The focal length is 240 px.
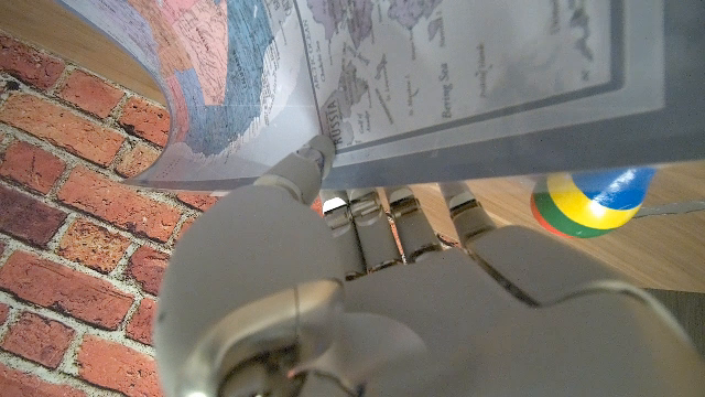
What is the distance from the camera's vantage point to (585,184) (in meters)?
0.168

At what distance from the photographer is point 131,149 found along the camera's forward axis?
423 millimetres

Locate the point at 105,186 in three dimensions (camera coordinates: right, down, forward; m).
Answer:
(-0.401, -0.028, 0.406)

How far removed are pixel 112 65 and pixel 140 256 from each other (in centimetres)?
27.7

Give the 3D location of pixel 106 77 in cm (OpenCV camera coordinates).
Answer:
(-41.9, -20.4, 42.7)

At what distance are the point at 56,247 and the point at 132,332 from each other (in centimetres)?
16.8

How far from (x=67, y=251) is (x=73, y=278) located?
39 millimetres

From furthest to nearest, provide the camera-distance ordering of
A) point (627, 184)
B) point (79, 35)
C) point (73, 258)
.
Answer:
1. point (73, 258)
2. point (79, 35)
3. point (627, 184)

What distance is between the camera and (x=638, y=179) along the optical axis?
152mm

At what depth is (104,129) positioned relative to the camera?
41.9 cm

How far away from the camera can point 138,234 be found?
0.405 meters

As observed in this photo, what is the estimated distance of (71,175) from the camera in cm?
39.9

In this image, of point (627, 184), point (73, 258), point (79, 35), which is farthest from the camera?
point (73, 258)

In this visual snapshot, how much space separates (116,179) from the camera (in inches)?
16.22

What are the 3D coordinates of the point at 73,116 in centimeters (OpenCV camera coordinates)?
(-46.2, -13.8, 41.4)

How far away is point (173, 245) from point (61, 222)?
0.537 ft

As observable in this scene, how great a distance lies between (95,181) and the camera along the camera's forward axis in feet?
1.327

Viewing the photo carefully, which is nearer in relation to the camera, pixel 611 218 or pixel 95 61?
pixel 611 218

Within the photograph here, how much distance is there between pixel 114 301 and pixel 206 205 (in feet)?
0.615

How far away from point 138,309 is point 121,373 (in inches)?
3.37

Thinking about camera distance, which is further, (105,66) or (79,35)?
(105,66)

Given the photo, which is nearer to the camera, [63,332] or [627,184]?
[627,184]

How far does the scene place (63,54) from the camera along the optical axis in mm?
407
